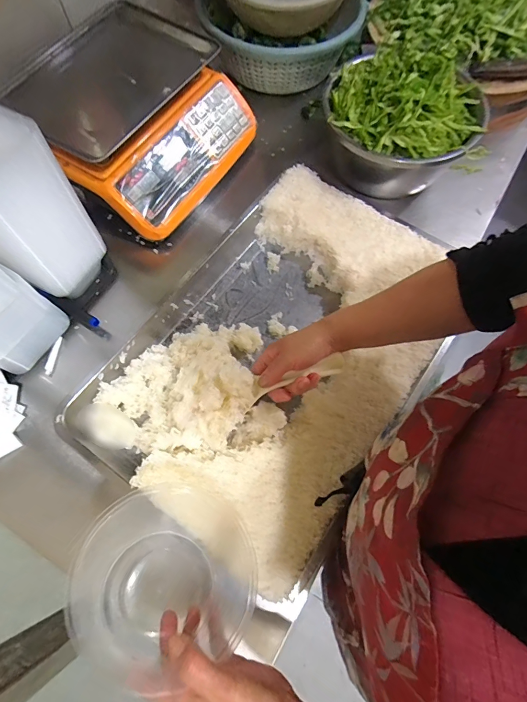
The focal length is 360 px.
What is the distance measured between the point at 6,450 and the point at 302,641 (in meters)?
1.003

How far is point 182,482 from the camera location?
454 millimetres

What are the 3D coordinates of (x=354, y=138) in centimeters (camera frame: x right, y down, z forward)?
(15.0, -34.8, 60.2)

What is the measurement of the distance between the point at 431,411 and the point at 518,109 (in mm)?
841

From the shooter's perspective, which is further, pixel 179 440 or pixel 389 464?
pixel 179 440

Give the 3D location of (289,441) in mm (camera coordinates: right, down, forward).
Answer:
(35, 123, 487)

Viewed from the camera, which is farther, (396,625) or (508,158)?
(508,158)

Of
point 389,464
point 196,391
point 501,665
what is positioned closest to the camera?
point 501,665

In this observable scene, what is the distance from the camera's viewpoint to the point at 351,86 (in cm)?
62.4

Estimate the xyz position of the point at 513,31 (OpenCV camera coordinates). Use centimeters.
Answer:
(49.2, -62.6, 72.6)

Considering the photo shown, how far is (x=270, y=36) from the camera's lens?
777 millimetres

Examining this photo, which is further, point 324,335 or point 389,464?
point 324,335

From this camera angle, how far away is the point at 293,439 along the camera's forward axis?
0.483 m

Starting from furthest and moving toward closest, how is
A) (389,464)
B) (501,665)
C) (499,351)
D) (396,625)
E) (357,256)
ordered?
(357,256) > (389,464) > (499,351) > (396,625) > (501,665)

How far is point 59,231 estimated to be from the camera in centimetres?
52.8

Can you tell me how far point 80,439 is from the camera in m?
0.483

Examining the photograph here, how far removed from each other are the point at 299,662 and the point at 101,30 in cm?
157.0

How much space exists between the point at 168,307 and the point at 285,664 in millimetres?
1065

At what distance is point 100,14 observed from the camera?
69.3 cm

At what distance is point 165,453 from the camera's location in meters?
0.471

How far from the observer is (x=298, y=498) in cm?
45.0

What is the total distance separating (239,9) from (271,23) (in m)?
0.067

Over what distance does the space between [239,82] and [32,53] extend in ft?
1.306
